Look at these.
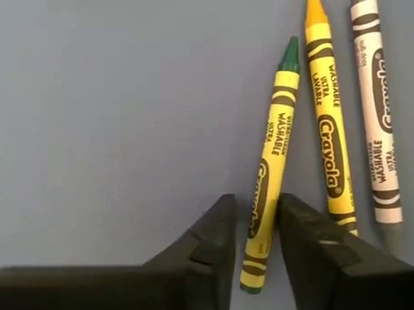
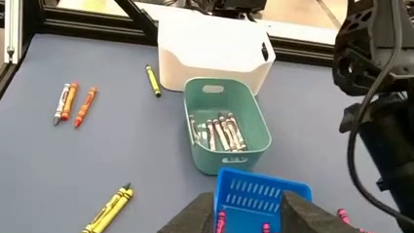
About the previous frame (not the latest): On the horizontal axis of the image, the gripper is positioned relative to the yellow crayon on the left.
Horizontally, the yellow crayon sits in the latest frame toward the left.
